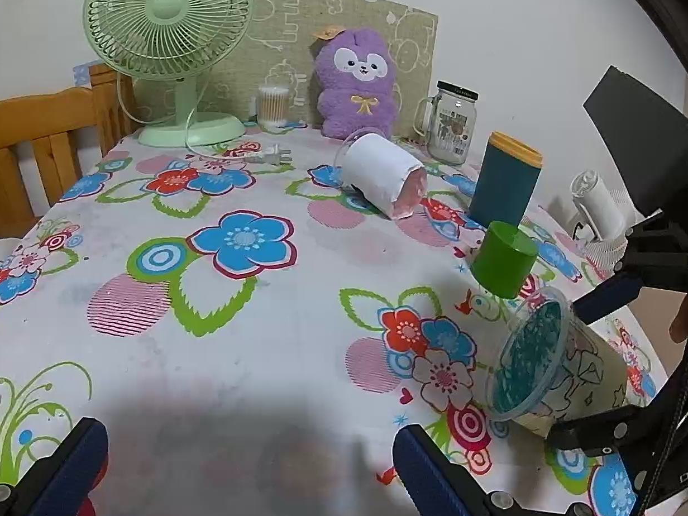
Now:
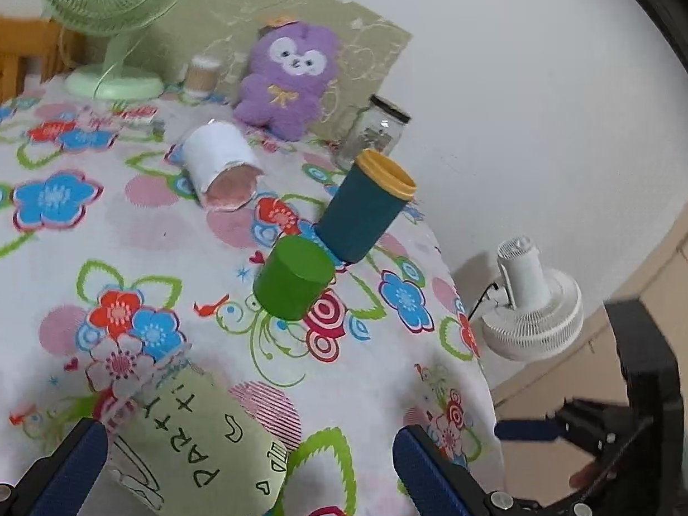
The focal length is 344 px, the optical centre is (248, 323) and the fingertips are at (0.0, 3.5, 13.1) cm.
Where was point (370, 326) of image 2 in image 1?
[553, 286]
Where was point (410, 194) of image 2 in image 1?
[540, 161]
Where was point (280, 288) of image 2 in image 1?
[505, 270]
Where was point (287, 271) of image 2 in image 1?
[513, 252]
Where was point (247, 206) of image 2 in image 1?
[416, 209]
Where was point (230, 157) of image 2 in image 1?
[408, 162]
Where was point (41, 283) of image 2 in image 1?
[310, 325]
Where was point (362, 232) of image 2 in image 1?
[514, 206]
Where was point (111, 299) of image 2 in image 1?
[392, 321]
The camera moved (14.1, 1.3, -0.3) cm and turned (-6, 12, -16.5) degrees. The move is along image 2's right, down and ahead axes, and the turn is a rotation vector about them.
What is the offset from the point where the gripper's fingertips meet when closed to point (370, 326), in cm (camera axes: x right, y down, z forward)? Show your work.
In image 1: (553, 286)
Lens distortion: too large to triangulate
Depth ≈ 30.2 cm
Right of the camera ≈ 11.2 cm
Down from the camera ≈ 0.3 cm
Offset = (right, down, depth) − fingertips = (11.2, 0.3, 30.2) − (0.0, 3.5, 13.1) = (11.2, -3.2, 17.1) cm
Is that point where the fingertips would close? no
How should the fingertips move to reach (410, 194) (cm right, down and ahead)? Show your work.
In image 1: (540, 161)
Lens distortion: too large to triangulate
Depth ≈ 27.8 cm
Right of the camera ≈ 15.0 cm
Down from the camera ≈ -12.1 cm
Offset = (right, down, depth) − fingertips = (15.0, -12.1, 27.8) − (0.0, 3.5, 13.1) = (15.0, -15.6, 14.7) cm
Is that point where the fingertips would close? no
